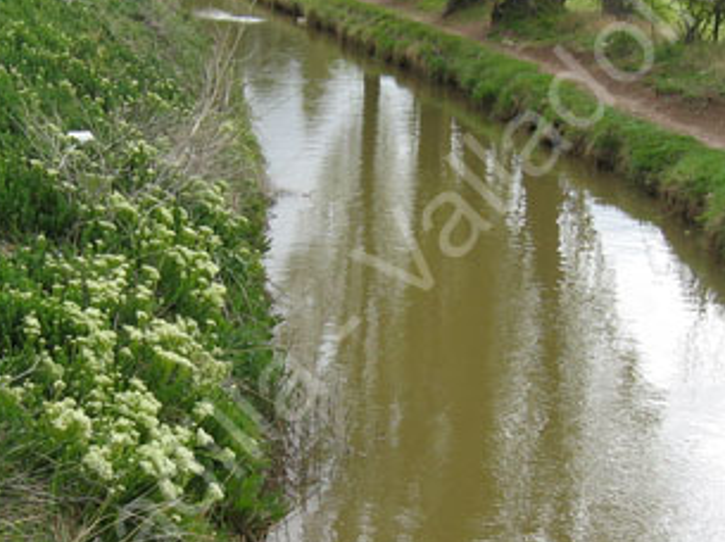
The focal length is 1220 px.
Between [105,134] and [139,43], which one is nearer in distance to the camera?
[105,134]

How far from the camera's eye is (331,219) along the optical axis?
459 inches

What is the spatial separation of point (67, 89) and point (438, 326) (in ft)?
11.4

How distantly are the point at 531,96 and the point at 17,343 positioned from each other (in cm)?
1241

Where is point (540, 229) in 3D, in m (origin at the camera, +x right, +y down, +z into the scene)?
(1.72, -0.40, 11.77)

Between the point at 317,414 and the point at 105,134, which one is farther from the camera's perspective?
the point at 105,134

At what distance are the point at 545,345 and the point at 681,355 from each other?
3.09ft

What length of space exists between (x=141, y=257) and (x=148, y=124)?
106 inches

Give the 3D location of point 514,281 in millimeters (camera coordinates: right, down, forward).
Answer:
(1252, 91, 10028)

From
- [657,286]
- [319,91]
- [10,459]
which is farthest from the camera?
[319,91]

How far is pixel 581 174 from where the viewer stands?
1425 centimetres

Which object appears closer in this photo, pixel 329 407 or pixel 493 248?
pixel 329 407

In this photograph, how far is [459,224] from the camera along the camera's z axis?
1185 centimetres

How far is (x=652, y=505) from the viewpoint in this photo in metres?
6.11

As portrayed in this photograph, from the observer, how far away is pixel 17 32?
36.1 ft

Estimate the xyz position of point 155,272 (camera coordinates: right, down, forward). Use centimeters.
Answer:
(-101, 1, 594)

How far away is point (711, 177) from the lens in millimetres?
11933

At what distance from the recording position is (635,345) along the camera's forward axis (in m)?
8.59

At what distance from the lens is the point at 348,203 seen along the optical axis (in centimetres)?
1246

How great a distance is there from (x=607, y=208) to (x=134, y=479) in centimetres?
913

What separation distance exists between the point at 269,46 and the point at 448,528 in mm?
20260

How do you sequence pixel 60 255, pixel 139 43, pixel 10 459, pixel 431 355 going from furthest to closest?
1. pixel 139 43
2. pixel 431 355
3. pixel 60 255
4. pixel 10 459

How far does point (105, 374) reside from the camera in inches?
193
